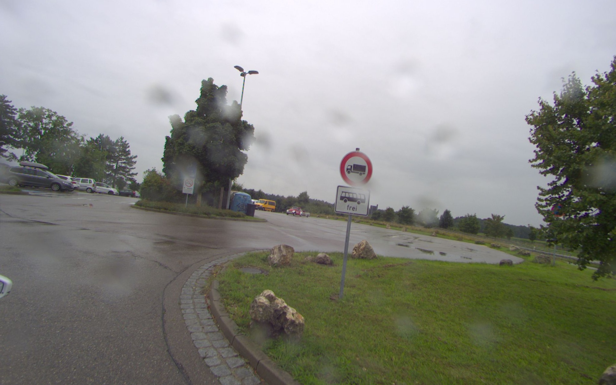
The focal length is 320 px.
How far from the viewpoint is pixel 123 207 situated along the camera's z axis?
58.1 feet

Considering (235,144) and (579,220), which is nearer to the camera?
(579,220)

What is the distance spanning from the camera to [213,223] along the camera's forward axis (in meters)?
14.8

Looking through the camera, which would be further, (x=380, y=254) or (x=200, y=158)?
(x=200, y=158)

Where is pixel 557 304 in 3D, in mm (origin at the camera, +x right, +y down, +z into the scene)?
(5679, 2283, 7261)

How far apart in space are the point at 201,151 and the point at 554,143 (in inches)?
622

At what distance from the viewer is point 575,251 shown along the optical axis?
6.05 meters

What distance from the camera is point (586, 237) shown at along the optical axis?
5538 mm

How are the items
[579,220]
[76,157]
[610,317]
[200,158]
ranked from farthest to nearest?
1. [76,157]
2. [200,158]
3. [610,317]
4. [579,220]

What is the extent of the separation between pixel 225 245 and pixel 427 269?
5.46 meters

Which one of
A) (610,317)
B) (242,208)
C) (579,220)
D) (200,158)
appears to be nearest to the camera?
(579,220)

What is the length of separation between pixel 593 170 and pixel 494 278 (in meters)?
3.66

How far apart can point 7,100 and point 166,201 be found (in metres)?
57.5

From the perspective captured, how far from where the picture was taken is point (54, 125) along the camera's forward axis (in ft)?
204

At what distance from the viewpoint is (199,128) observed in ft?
57.7

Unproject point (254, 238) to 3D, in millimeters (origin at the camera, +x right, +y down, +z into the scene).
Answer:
(-1909, 1254, 11083)

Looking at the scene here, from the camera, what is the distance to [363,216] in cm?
538

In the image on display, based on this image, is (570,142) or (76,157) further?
(76,157)

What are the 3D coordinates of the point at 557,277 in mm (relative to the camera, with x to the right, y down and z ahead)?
(7960, 2342, 10164)

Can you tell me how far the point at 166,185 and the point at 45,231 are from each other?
1521 centimetres

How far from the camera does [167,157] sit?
27.3 m

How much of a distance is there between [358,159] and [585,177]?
482cm

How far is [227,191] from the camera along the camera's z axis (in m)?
23.6
